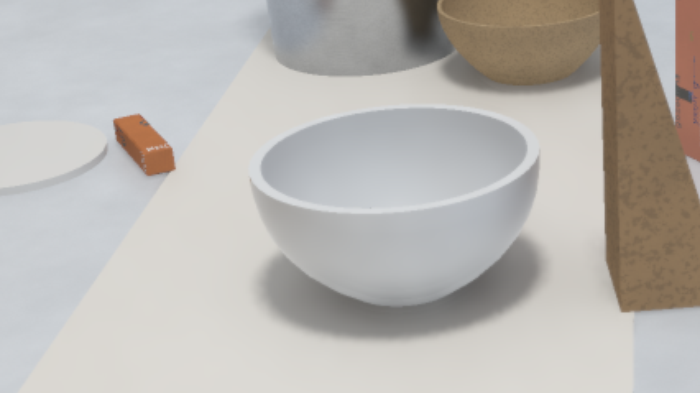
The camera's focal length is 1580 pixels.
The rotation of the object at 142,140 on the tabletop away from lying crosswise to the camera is 68°.
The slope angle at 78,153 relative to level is 0°.
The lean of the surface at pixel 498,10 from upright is 28°.
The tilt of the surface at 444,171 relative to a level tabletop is 64°.
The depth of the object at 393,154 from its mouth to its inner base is 50 mm.
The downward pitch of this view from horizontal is 23°.
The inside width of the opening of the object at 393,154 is 103 mm.
